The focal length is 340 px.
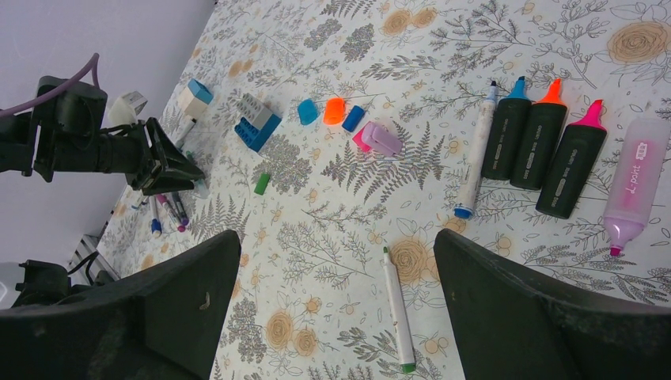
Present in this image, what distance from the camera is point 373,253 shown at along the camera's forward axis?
352mm

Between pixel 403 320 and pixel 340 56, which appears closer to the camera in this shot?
pixel 403 320

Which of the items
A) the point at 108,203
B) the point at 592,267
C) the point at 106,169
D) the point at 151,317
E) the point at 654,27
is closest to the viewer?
the point at 151,317

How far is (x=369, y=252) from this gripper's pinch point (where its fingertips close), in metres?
0.213

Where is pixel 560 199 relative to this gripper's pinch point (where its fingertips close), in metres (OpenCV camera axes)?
(0.170, -0.014, 0.110)

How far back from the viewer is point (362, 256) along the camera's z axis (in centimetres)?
35.8

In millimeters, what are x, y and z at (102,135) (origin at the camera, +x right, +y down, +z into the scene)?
(-335, -82, 480)

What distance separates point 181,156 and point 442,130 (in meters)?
0.426

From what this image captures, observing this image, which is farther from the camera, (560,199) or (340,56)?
(340,56)

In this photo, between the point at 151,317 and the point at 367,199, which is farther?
the point at 367,199

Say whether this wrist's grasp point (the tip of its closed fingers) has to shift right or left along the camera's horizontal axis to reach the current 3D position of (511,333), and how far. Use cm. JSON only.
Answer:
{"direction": "right", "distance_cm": 4.3}

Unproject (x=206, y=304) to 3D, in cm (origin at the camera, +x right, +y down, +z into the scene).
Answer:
(-4.3, 3.6, 11.2)

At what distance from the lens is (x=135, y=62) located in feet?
2.754

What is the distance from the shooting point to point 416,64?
1.330 feet

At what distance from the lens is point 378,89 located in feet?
1.401

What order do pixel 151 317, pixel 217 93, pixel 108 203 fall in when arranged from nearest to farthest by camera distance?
pixel 151 317 → pixel 217 93 → pixel 108 203

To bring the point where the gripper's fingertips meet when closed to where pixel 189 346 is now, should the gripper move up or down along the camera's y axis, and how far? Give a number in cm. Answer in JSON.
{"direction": "down", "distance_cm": 2.6}

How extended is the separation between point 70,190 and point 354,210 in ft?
2.547

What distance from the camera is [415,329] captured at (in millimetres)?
301

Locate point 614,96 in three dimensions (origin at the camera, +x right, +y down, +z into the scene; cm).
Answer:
(22.2, -7.8, 27.2)

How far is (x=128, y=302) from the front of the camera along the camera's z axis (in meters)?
0.073

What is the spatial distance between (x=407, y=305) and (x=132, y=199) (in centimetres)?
68.6

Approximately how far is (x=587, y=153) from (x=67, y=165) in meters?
0.581

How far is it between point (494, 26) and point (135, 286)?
403 millimetres

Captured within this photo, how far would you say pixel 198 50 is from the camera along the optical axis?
821 millimetres

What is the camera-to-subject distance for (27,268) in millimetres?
537

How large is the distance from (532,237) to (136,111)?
57.1 centimetres
